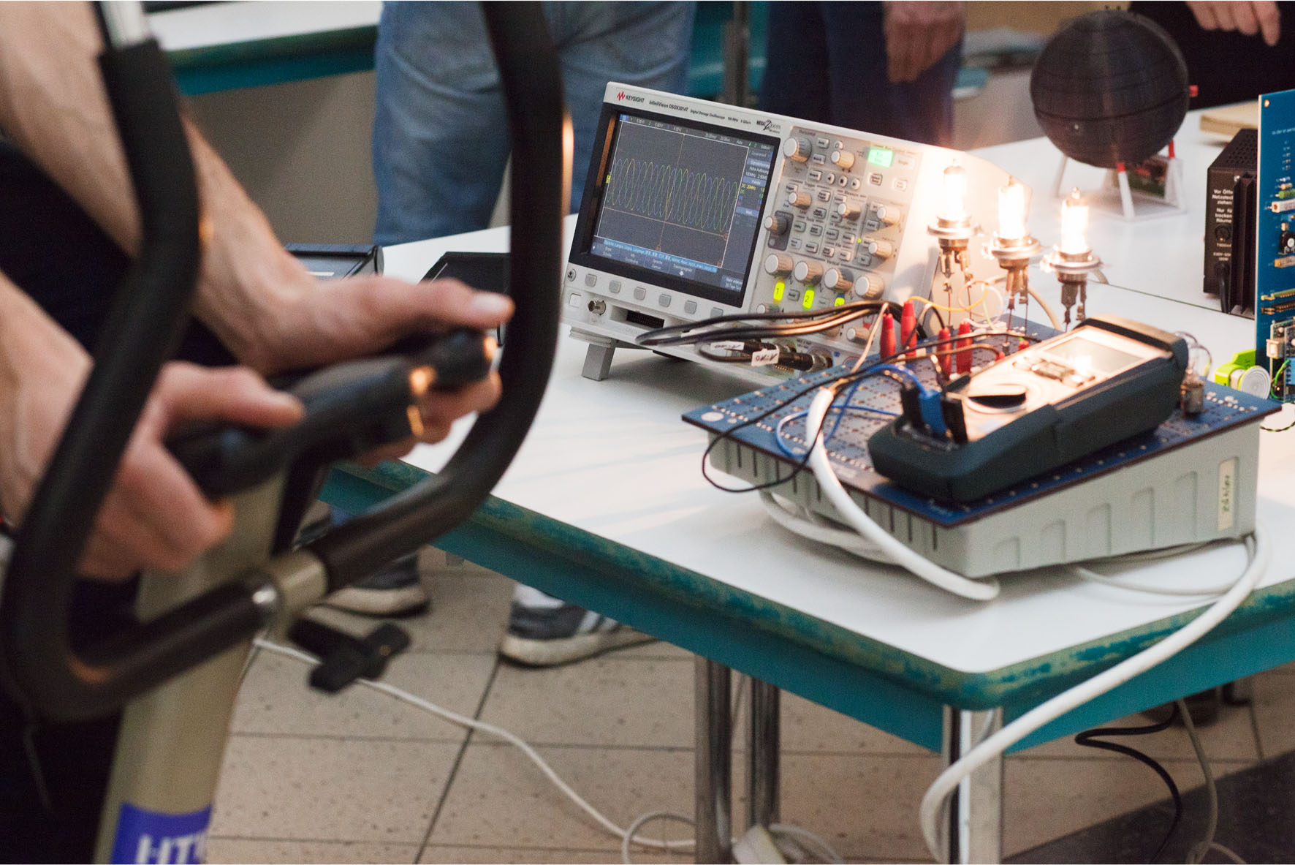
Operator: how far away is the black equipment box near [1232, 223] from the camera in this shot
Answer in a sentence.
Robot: The black equipment box near [1232, 223] is at a depth of 1.939 m.
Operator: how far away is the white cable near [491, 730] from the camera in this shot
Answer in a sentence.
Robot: The white cable near [491, 730] is at a depth of 2.594 m.
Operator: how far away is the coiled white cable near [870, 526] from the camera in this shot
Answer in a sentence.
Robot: The coiled white cable near [870, 526] is at a depth of 1.382 m.
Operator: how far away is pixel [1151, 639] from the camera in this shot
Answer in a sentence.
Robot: Pixel [1151, 639] is at a depth of 1.368 m.
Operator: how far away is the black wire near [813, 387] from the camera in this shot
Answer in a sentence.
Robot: The black wire near [813, 387] is at a depth of 1.539 m.
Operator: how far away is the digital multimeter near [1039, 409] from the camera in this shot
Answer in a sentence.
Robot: The digital multimeter near [1039, 409] is at a depth of 1.372 m.
